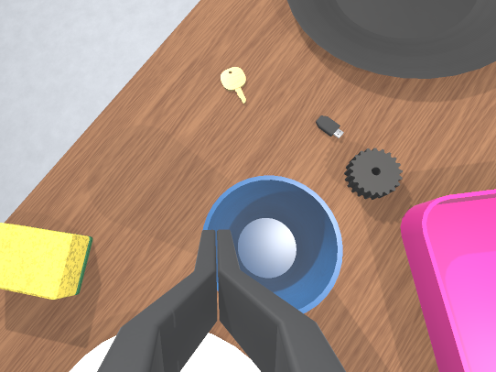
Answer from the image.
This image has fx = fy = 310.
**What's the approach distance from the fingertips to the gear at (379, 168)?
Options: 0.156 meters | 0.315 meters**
0.156 meters

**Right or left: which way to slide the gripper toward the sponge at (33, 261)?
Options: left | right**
left

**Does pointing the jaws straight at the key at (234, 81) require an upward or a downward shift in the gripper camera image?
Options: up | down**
up

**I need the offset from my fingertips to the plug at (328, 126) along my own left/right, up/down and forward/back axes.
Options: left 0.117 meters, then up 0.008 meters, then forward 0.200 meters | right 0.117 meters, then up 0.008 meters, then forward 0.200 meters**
right 0.117 meters, then up 0.008 meters, then forward 0.200 meters

